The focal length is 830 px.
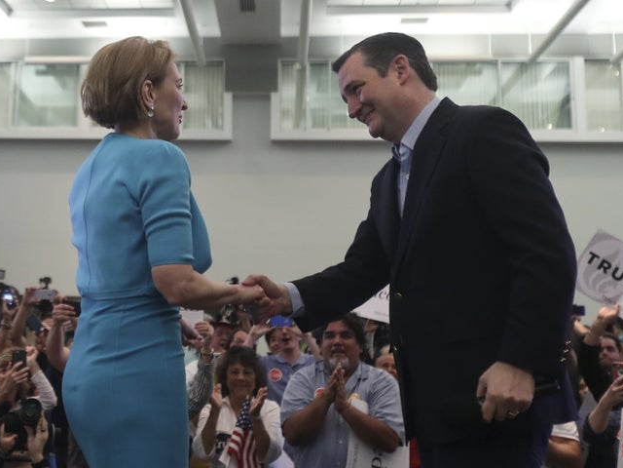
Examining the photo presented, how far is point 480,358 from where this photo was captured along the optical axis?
191 cm

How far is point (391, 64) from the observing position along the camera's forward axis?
233 cm

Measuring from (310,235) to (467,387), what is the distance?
36.1 feet

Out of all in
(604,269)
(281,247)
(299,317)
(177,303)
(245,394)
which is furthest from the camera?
(281,247)

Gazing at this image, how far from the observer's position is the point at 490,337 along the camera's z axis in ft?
6.25

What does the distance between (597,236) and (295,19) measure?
8238mm

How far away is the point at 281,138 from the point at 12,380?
857 cm

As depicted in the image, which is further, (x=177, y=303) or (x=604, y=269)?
(x=604, y=269)

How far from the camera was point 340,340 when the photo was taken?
4669 millimetres

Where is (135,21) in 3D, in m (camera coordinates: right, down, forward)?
(-2.72, -3.27, 12.81)

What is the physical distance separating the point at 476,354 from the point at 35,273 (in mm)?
11713

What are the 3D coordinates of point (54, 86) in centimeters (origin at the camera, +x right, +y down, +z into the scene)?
(-409, -235, 1320)

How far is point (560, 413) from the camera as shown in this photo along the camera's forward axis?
1.92 meters

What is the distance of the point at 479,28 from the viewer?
13.2 metres

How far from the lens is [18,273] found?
1274cm

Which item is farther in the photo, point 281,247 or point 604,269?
point 281,247

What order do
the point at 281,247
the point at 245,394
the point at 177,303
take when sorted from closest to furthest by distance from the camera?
the point at 177,303 < the point at 245,394 < the point at 281,247

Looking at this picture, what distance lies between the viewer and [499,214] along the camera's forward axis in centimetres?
187

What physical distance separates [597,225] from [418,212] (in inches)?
459

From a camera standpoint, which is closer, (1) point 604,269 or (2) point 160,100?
(2) point 160,100

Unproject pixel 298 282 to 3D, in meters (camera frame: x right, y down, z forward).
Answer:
(-0.04, 0.16, 2.69)

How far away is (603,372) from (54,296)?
12.1 feet

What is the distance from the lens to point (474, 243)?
1.95 meters
